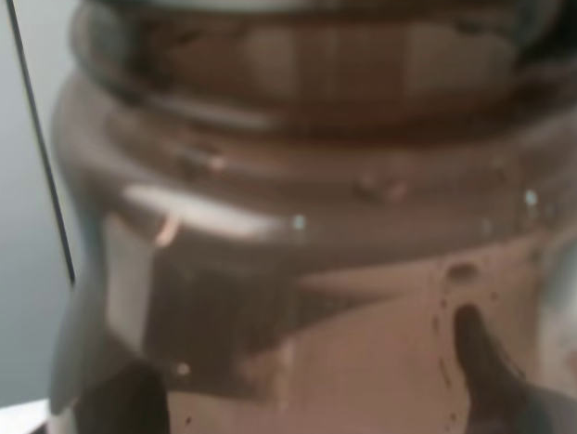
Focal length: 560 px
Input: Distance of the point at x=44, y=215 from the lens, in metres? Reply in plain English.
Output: Close to 0.361m.
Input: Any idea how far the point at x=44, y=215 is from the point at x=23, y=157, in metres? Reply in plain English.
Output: Looks like 0.038m.
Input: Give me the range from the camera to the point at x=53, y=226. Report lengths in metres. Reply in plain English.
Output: About 0.364m from the camera.
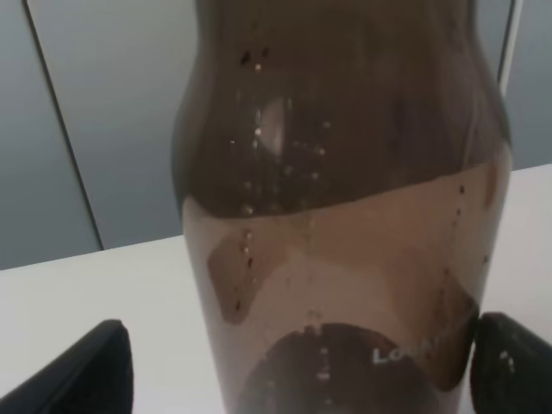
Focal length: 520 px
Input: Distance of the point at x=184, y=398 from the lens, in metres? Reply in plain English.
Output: Close to 0.241m.
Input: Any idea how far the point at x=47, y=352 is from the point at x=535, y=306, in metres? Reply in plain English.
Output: Looks like 0.252m.
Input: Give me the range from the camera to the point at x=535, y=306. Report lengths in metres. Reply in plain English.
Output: About 0.274m from the camera.
